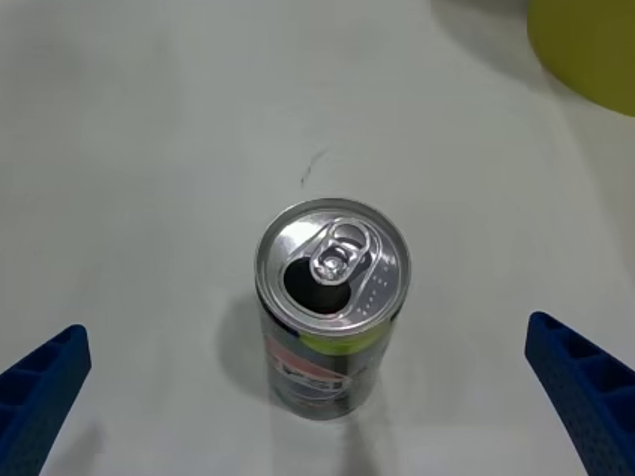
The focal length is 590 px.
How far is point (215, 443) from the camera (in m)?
0.254
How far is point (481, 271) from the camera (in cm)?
30.8
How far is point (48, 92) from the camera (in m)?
0.375
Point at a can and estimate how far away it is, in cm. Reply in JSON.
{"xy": [329, 293], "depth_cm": 19.1}
